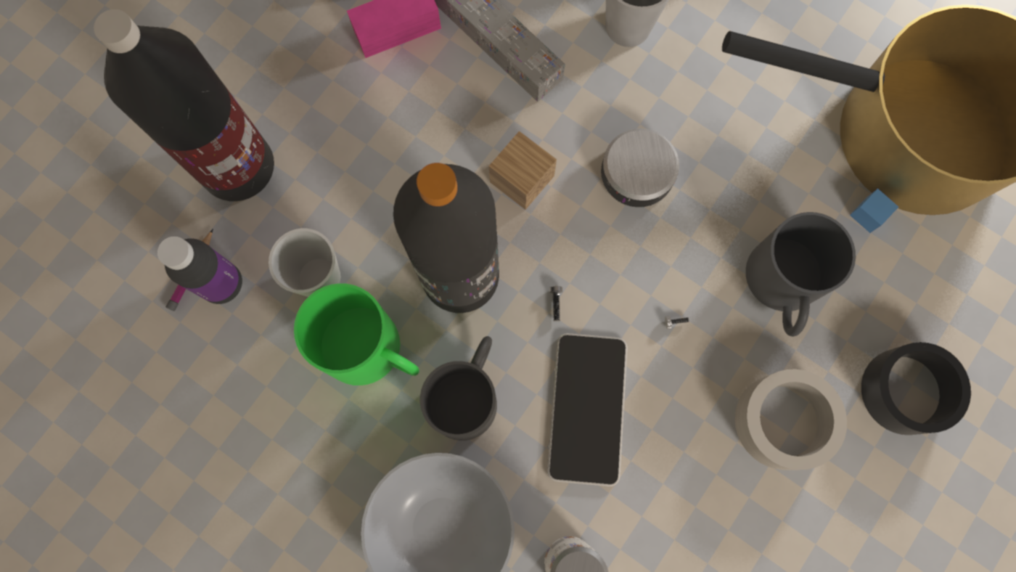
distance camera point 1014,494
Report lengths in cm. Leave out the unit. 89
how far is it the bowl at pixel 437,518 to the bottle at pixel 200,269
Report lengths in cm. Leave out the unit. 35
Point 1014,494 from the bolt at pixel 675,321, distance? Report lengths in cm. Leave out the unit. 40
